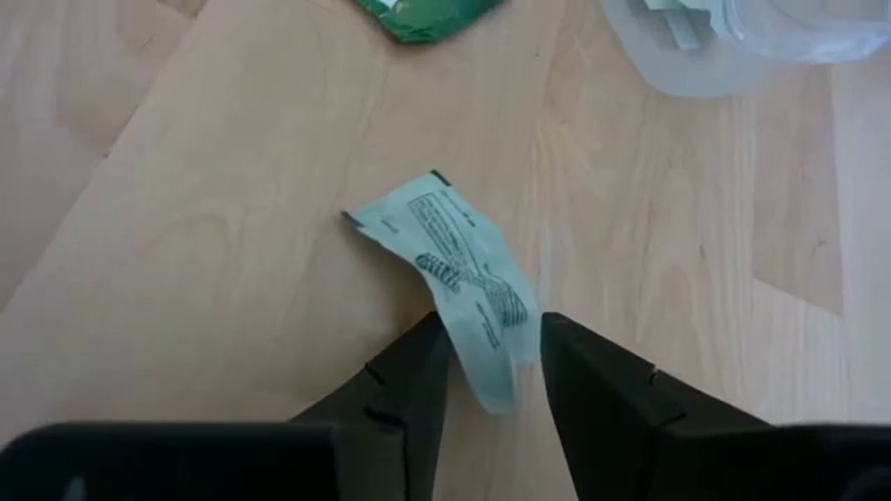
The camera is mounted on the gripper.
Input: Could you tell me how far to the left or right the green packet seen at (422, 21) is from the fingers (centimetres)?
Output: Roughly 2 cm to the left.
Input: Distance the end effector must still advance to draw level with the green packet seen at (422, 21) (centimetres)?
Output: 5 cm forward.
Input: Say whether I should move up or down, in my camera's view, to point at the green packet seen at (422, 21).
Output: Shift up.
